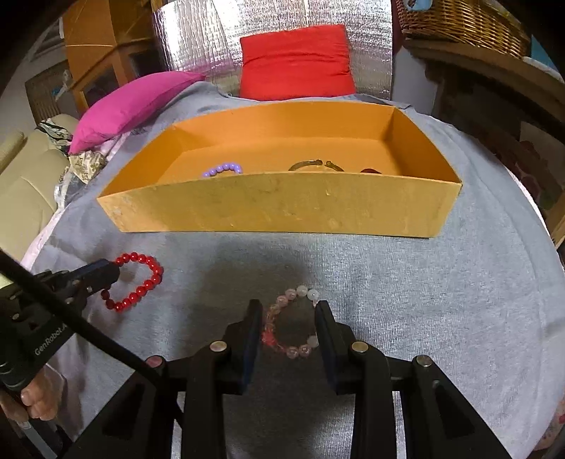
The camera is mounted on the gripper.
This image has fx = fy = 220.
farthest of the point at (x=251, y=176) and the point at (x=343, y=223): the point at (x=343, y=223)
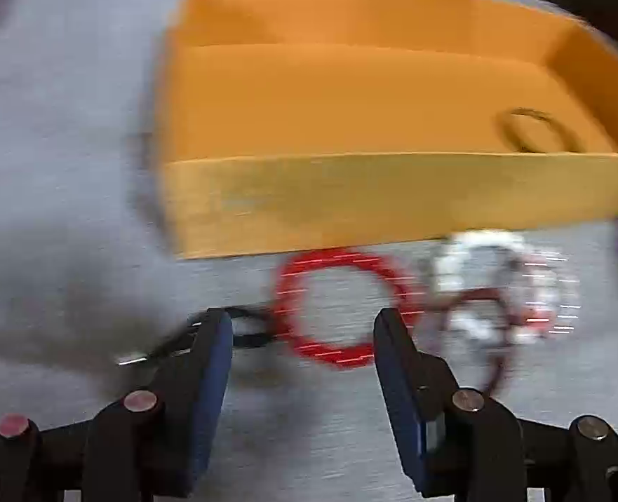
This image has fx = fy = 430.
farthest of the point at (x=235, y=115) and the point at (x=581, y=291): the point at (x=235, y=115)
